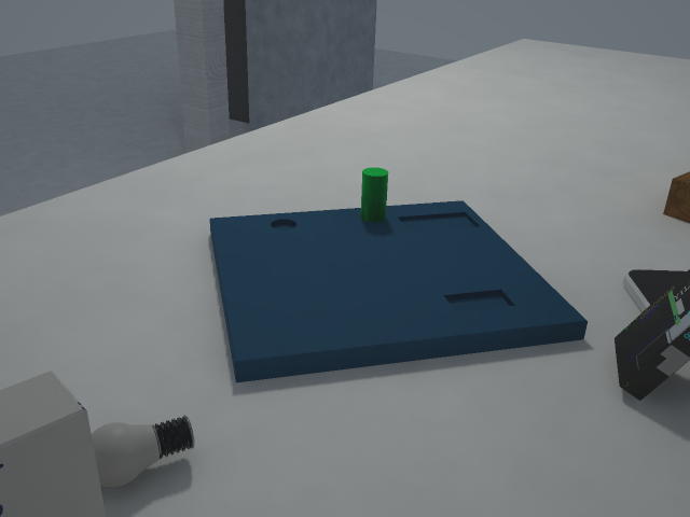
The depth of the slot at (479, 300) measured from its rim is 4 mm.
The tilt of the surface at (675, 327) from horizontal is 61°.
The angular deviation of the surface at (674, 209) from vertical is 0°.
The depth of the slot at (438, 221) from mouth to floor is 3 mm.
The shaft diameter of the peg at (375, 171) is 17 mm.
